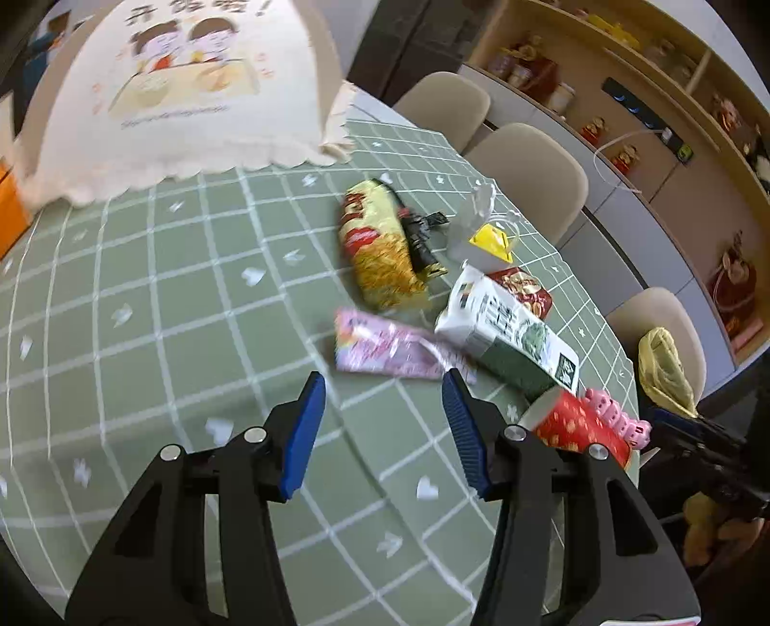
**Question:** Suppose the pink wrapper gets towed away from the red packet at (525, 289). Which side of the pink wrapper is at the back, right or left?
**Answer:** Right.

**Question:** Suppose the red packet at (525, 289) moved straight down the image without any sideways drift. Would it end up in the left half of the frame?
**Answer:** No.

**Question:** To move the white-and-green carton at (506, 332) off the picture by the shortest route, should it be slid right or left?
**Answer:** Right.

**Question:** Would cropping away the left half of the photo leave the part of the white-and-green carton at (506, 332) in it?
**Answer:** Yes.

